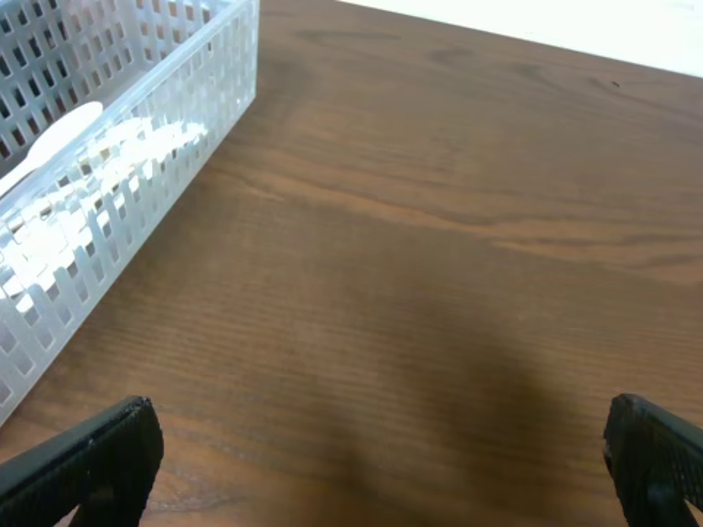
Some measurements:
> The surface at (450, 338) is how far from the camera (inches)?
10.3in
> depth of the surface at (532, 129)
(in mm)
411mm
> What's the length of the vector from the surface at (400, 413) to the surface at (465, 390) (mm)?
37mm
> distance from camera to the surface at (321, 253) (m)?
0.295m
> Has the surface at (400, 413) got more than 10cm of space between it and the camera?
Yes
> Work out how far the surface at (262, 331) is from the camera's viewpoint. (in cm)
25.5cm
